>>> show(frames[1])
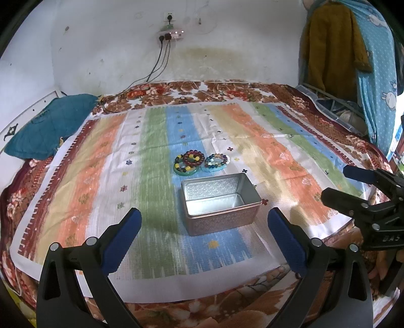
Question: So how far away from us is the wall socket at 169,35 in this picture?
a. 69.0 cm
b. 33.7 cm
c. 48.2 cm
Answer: a. 69.0 cm

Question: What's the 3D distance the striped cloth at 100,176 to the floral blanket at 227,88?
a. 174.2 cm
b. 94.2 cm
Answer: b. 94.2 cm

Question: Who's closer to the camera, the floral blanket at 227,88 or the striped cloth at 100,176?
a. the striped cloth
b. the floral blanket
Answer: a. the striped cloth

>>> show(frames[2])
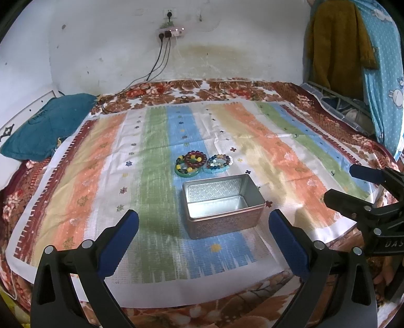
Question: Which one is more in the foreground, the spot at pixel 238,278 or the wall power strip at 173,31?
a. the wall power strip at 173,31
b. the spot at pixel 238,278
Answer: b. the spot at pixel 238,278

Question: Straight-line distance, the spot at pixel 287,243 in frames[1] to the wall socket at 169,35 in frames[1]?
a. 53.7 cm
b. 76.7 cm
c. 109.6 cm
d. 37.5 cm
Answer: c. 109.6 cm

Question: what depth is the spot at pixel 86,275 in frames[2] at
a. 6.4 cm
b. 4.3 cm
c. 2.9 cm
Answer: b. 4.3 cm

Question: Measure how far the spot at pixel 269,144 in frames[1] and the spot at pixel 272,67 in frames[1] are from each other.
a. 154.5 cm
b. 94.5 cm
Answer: b. 94.5 cm

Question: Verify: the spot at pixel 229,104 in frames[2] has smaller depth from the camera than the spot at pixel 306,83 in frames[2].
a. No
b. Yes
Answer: b. Yes

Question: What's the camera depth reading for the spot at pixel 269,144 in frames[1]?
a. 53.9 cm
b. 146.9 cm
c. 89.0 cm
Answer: a. 53.9 cm

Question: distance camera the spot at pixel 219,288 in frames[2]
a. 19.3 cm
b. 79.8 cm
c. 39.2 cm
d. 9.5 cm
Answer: a. 19.3 cm

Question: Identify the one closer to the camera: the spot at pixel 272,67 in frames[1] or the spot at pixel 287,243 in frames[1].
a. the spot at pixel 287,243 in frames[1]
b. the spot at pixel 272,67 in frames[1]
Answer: a. the spot at pixel 287,243 in frames[1]

